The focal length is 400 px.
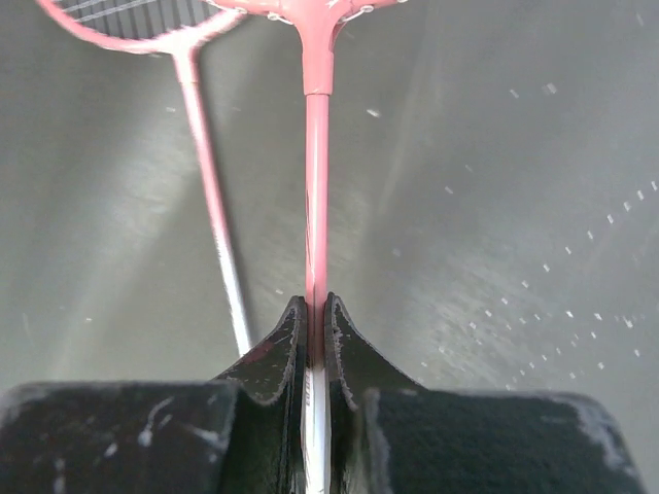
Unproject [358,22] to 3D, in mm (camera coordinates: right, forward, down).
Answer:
(17, 233, -133)

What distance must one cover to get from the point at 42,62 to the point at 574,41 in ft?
1.067

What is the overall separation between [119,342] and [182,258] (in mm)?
78

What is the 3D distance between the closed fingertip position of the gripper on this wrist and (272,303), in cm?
11.7

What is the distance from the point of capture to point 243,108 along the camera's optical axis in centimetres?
24.8

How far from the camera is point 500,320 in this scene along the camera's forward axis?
241mm

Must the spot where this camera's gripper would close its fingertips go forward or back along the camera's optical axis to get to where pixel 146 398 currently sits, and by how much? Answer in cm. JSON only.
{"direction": "back", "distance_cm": 11.5}

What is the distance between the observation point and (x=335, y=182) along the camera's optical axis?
246mm

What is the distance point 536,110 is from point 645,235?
9.3cm

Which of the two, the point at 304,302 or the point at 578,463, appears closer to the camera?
the point at 578,463

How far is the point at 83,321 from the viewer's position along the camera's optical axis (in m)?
0.282

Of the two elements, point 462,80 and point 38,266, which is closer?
point 462,80

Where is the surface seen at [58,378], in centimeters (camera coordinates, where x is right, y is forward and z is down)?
(-19.8, 29.1, 9.3)

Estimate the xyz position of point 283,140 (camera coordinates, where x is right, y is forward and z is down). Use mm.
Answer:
(-28, 247, -67)

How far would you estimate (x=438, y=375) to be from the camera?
0.251 meters

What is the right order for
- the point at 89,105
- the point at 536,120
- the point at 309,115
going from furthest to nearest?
the point at 89,105, the point at 536,120, the point at 309,115

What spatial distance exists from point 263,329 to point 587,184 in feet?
0.693

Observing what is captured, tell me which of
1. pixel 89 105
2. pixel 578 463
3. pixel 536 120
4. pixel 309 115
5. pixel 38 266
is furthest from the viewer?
pixel 38 266

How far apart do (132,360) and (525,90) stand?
0.304 meters

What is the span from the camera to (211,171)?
0.249 m

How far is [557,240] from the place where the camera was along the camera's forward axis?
231mm

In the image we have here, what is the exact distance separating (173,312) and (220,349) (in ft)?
0.134

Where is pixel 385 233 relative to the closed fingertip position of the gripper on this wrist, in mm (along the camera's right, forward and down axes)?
(38, 96, -31)

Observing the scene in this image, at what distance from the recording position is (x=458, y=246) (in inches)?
9.44

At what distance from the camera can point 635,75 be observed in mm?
216

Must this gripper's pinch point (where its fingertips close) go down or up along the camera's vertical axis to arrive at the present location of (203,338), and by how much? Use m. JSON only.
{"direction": "down", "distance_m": 0.039}

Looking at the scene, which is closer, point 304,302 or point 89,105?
point 304,302
